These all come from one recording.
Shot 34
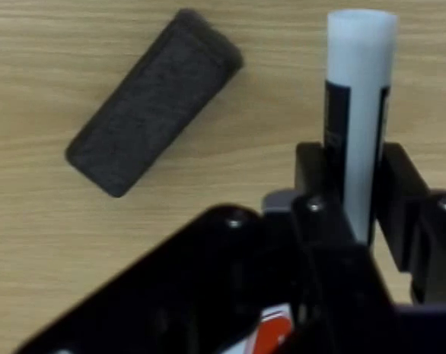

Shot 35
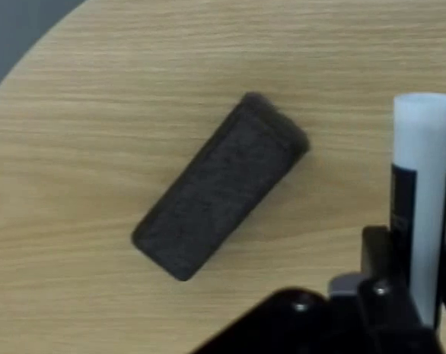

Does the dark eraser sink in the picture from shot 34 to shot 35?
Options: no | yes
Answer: yes
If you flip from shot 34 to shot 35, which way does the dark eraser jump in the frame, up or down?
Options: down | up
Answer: down
